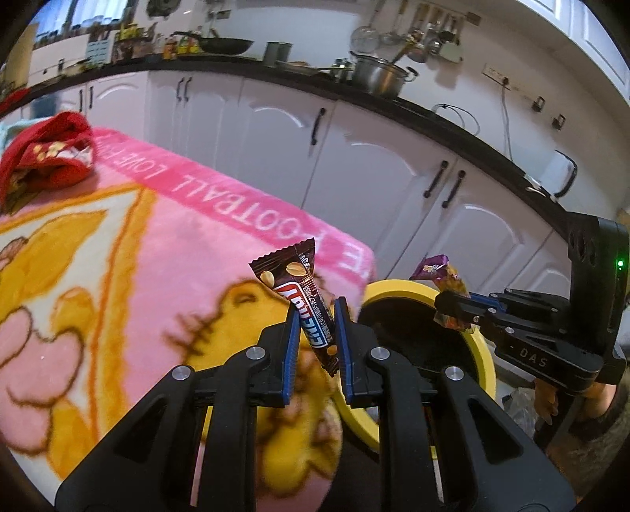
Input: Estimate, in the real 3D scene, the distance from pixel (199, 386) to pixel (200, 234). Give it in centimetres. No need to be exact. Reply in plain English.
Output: Going straight from pixel (199, 386) to pixel (200, 234) covers 22 cm.
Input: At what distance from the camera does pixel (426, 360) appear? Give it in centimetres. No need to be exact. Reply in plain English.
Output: From where the picture was taken, pixel (426, 360) is about 39 cm away.
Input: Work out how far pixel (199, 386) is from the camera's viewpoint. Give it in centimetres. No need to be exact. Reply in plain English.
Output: The range from the camera to pixel (199, 386) is 6 cm.
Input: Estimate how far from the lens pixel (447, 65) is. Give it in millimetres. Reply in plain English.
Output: The estimated depth of pixel (447, 65) from the camera is 765 mm.
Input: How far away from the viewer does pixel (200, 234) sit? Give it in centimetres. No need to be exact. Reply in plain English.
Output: The z-distance from the camera to pixel (200, 234) is 25 cm.
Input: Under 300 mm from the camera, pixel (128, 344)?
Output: Yes.
